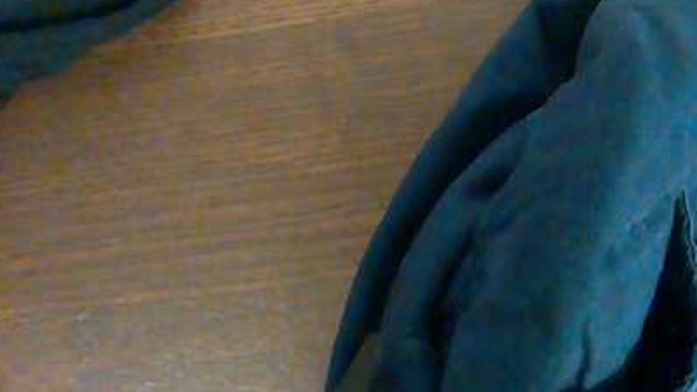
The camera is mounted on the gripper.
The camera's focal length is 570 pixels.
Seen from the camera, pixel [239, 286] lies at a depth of 0.238 m.
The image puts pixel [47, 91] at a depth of 0.245 m.
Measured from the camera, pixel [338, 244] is 0.235 m away.
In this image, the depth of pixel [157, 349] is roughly 0.241 m.
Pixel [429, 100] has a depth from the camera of 0.231 m.
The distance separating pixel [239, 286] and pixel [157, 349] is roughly 0.041 m.
